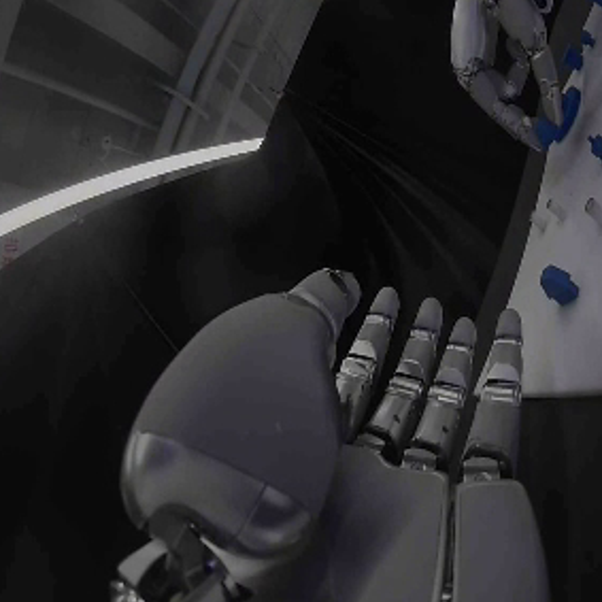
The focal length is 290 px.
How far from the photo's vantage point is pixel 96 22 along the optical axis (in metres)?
1.288

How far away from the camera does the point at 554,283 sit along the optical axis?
0.116 m

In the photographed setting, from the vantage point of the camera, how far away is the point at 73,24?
1166 mm

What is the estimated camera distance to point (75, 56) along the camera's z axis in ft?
4.323

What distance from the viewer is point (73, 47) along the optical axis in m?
1.267
